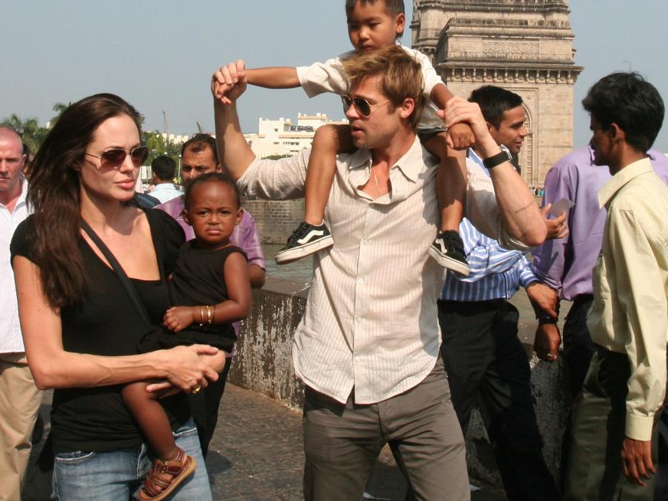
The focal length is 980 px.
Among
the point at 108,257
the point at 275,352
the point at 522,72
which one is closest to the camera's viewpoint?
the point at 108,257

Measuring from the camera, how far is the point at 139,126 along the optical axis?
3.22m

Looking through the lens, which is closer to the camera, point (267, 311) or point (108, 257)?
point (108, 257)

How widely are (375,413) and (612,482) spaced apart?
0.93 metres

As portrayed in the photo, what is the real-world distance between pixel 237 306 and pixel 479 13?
7192 centimetres

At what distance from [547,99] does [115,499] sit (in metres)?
70.4

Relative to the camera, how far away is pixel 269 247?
173 ft

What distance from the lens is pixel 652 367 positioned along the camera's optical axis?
11.0 feet

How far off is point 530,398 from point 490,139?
1981 mm

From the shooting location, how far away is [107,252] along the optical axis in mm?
3014

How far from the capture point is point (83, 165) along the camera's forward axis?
307 cm

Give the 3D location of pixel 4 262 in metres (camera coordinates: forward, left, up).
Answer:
(5.49, 1.86, -0.07)

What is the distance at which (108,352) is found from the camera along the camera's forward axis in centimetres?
298

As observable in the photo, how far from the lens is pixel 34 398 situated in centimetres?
543

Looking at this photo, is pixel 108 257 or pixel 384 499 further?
pixel 384 499

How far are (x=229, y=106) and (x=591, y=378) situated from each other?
1.66 meters

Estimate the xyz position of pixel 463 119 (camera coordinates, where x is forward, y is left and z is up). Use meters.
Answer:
(3.07, -0.40, 0.41)

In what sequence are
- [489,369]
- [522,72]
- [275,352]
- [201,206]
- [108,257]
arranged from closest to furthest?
1. [108,257]
2. [201,206]
3. [489,369]
4. [275,352]
5. [522,72]

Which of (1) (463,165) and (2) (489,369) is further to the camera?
(2) (489,369)

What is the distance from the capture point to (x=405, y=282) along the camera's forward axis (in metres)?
3.35

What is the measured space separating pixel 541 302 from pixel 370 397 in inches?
64.2

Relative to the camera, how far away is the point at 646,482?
3.50 m

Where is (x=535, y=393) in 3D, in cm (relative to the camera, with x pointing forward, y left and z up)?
(518, -106, -75)
